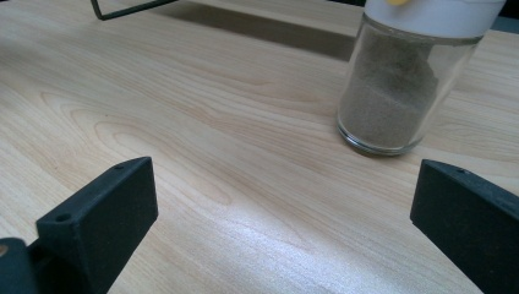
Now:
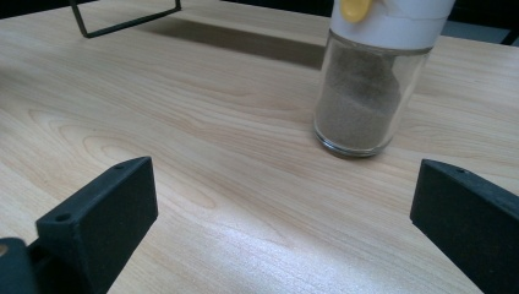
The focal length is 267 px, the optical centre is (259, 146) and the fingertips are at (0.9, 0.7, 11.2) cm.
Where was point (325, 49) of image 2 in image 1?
[357, 36]
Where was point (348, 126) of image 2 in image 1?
[376, 122]
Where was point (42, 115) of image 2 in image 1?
[54, 98]
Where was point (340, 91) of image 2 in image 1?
[371, 83]
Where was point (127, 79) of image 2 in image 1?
[141, 63]
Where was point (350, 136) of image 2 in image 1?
[378, 133]
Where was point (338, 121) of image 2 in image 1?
[366, 116]
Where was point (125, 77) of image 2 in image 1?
[139, 62]
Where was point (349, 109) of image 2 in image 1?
[379, 104]
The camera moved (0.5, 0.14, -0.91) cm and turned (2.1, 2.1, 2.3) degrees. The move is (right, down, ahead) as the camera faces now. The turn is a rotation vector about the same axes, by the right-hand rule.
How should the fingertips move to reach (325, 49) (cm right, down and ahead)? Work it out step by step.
In image 1: (357, 36)
Lens distortion: small
With the camera's turn undone = (357, 36) rotated by (-2.1, -2.1, -2.3) degrees = (341, 45)
Parallax in x = 341 − 325 = 16 px
Pixels from centre = 341 − 259 = 82 px
Depth = (focal length × move right − pixels from centre × move ahead) / parallax = (267 × 0.5 − 82 × (-0.91)) / 16 = (133.5 − (-74.62)) / 16 = 208.12 / 16 = 13.0 cm
Right of the camera = (x − centre x) × depth / focal length = (325 − 259) × 13.0 / 267 = 3.2 cm
Down from the camera = (y − centre y) × depth / focal length = (49 − 146) × 13.0 / 267 = -4.7 cm
From the fingertips = (right, down, depth) − fingertips = (3.2, -4.7, 13.0) − (0.9, 0.7, 11.2) = (2.3, -5.4, 1.8) cm
Would the fingertips close on that exact spot? no
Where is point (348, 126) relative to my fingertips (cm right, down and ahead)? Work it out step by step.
In image 1: (376, 122)
Lens distortion: small, but there's too little parallax to triangulate reliably
Depth ≈ 14.1 cm
Right of the camera = (x − centre x) × depth / focal length = (348 − 259) × 14.1 / 267 = 4.7 cm
Down from the camera = (y − centre y) × depth / focal length = (126 − 146) × 14.1 / 267 = -1.1 cm
From the fingertips = (right, down, depth) − fingertips = (4.7, -1.1, 14.1) − (0.9, 0.7, 11.2) = (3.8, -1.8, 2.9) cm
Would the fingertips close on that exact spot? no
